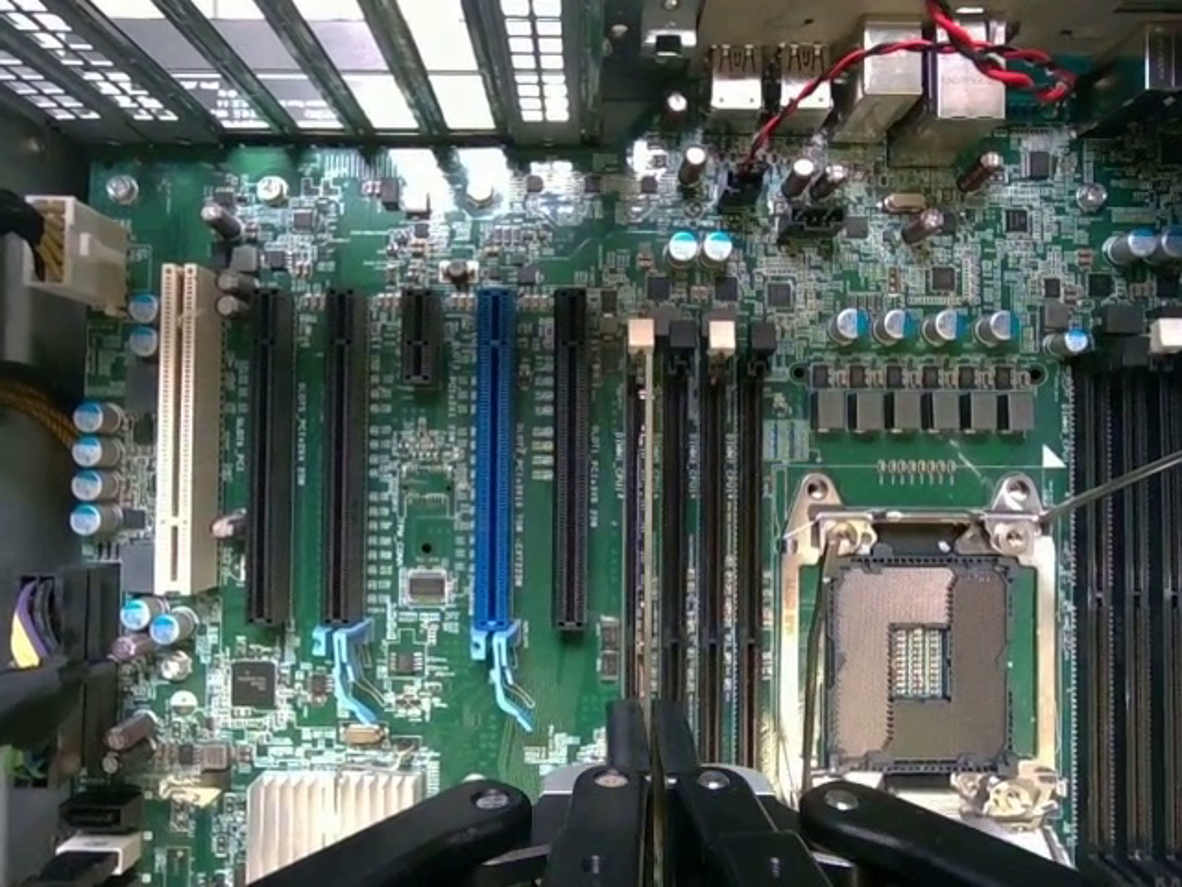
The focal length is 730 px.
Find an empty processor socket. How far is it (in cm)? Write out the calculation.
Pixel: (916, 655)
Edges: (917, 558), (917, 771)
Apparent size = 771 - 558 = 213 px
Real size ≈ 5.8 cm
Distance from the camera = focal length · real size / apparent size = 730 · 5.8 / 213 = 19.9 cm
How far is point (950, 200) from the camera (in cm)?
20.4
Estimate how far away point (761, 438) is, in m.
0.200
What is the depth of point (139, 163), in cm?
20.3
